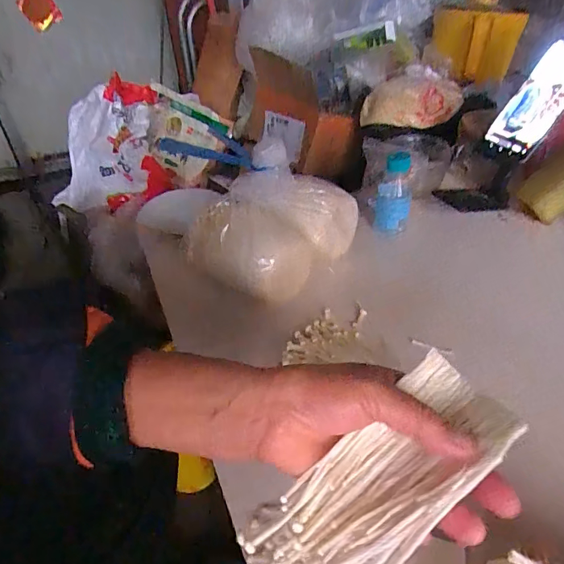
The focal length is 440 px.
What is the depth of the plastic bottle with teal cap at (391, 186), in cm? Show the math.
Opposite edges: (404, 151), (386, 232)
Real size: about 10.9 cm
Apparent size = sqrt((404 - 386)^2 + (232 - 151)^2) = 83 px
Depth = focal length * real size / apparent size = 440 * 10.9 / 83 = 57.8 cm
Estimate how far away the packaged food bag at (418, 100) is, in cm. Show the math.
Opposite edges: (365, 98), (463, 102)
Real size: about 16.2 cm
Apparent size = sqrt((463 - 365)^2 + (102 - 98)^2) = 98 px
Depth = focal length * real size / apparent size = 440 * 16.2 / 98 = 72.7 cm
